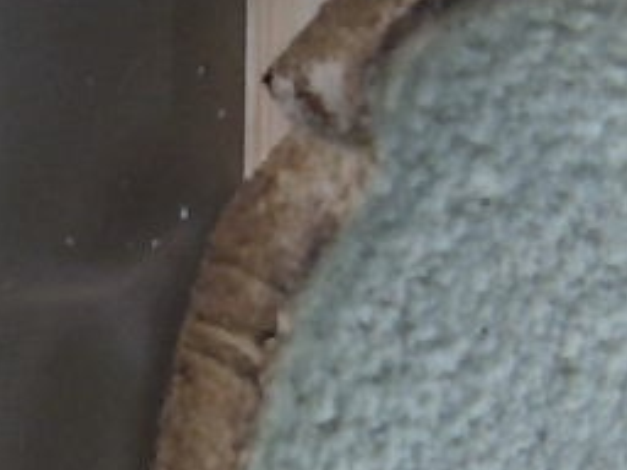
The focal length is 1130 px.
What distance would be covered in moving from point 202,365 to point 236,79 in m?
0.042

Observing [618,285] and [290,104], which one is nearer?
[290,104]

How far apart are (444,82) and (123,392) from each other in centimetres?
6.3

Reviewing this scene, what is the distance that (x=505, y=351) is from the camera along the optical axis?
165mm

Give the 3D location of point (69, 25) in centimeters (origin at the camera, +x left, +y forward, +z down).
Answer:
(3.1, 14.3, -2.7)

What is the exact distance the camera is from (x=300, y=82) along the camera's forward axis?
0.468 ft

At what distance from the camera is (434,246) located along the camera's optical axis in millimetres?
152

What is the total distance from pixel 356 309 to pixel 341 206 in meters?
0.015

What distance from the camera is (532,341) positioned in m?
0.168

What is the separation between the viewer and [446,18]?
0.144 meters

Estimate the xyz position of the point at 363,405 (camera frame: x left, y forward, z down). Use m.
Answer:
(-0.006, 0.152, 0.023)

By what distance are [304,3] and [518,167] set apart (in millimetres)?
36

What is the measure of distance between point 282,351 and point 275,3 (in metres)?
0.048

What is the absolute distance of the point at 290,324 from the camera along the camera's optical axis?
0.141 m

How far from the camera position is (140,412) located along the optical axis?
16.5 centimetres

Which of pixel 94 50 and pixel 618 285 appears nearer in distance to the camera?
pixel 94 50

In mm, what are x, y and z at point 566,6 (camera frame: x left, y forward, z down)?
(-33, 155, -30)

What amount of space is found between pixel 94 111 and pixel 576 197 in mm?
69

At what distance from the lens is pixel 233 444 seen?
142mm

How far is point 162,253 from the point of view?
161mm
